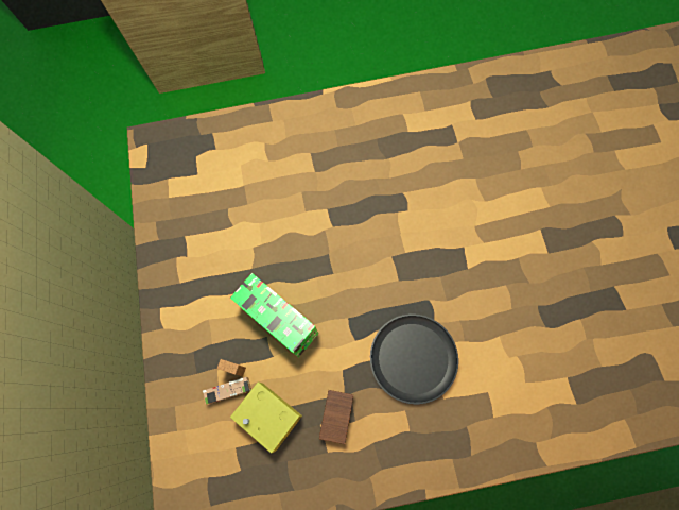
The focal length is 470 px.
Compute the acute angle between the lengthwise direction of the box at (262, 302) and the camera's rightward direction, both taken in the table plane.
Around 40 deg
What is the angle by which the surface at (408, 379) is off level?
Around 0 deg
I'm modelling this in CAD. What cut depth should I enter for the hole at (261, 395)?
Around 0.5 centimeters
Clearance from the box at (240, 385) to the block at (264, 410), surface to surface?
Around 0.9 centimeters
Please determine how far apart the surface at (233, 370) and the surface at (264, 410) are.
Around 10.0 centimeters
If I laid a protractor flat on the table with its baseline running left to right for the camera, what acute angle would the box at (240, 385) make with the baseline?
Around 17 deg
